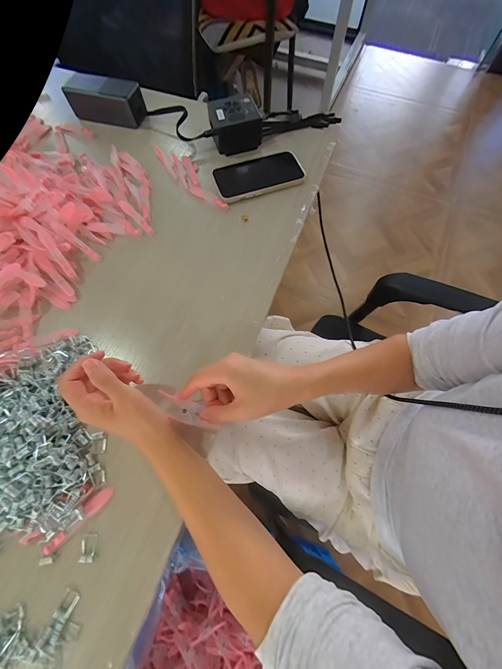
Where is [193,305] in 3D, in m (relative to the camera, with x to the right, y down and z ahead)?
(-0.081, -0.039, 0.381)

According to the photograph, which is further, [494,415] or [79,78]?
[79,78]

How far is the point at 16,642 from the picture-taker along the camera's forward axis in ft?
0.83

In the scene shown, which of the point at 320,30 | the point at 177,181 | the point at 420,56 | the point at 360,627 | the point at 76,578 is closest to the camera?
the point at 360,627

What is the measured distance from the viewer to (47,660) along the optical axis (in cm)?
24.9

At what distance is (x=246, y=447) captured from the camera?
369 millimetres

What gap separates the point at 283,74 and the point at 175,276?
1.86 m

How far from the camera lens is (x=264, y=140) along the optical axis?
0.47m

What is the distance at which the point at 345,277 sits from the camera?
1224 mm

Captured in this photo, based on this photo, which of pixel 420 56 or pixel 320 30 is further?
pixel 420 56

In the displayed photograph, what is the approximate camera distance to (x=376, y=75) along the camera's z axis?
1.70 meters

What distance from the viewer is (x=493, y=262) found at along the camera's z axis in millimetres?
1312

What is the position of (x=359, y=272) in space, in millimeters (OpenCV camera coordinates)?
(485, -276, 1226)

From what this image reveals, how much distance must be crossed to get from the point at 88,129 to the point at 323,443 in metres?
0.68

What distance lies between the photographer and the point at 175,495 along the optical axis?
0.26m

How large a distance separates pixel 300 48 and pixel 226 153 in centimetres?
180.1

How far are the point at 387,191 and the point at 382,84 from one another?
827 mm

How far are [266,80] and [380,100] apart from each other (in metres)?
0.93

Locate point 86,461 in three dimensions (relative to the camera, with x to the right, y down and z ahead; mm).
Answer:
(-182, 141, 302)

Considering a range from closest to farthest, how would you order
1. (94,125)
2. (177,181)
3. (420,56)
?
(177,181)
(94,125)
(420,56)

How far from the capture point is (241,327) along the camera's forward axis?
364 millimetres

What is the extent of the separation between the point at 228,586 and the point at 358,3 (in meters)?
2.72
